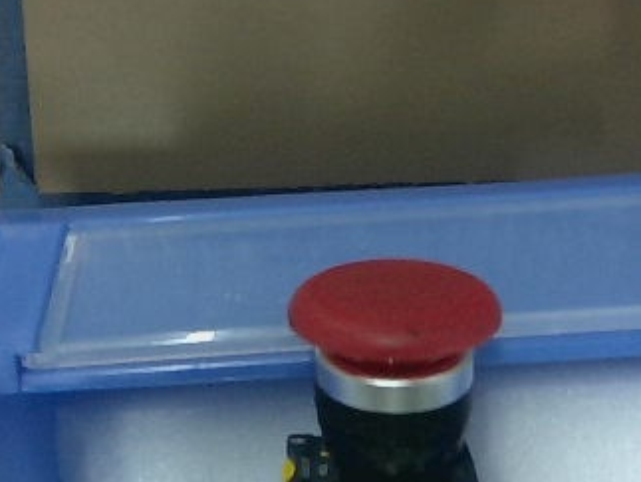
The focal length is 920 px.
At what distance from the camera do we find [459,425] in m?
0.17

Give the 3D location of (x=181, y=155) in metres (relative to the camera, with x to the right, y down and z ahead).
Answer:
(-0.037, -0.023, 0.247)

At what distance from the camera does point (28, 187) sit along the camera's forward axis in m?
0.25

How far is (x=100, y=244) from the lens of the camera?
201 millimetres

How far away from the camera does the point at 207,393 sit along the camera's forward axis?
0.23 metres

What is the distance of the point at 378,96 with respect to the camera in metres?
0.24

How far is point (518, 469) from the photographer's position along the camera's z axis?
236 millimetres

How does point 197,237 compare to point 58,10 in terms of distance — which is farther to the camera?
point 58,10

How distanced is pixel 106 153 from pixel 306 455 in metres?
0.11

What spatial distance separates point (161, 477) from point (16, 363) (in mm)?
62

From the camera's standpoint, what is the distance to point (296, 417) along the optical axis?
23.3 cm

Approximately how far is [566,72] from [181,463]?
0.14 metres

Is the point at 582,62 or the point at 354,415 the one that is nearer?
the point at 354,415

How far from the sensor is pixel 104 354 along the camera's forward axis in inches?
7.39

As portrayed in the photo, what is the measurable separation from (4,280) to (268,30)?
0.310 feet

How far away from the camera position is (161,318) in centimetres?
19.1

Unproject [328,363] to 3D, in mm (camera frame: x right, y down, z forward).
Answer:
(1, 22, 166)

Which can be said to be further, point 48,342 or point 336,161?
point 336,161

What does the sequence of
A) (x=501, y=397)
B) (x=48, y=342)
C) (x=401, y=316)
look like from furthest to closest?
(x=501, y=397)
(x=48, y=342)
(x=401, y=316)

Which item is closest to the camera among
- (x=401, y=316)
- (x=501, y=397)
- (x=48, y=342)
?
(x=401, y=316)

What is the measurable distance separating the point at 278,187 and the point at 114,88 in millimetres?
51

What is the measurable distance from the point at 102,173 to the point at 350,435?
116 millimetres

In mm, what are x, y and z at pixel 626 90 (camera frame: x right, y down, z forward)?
(82, -41, 246)
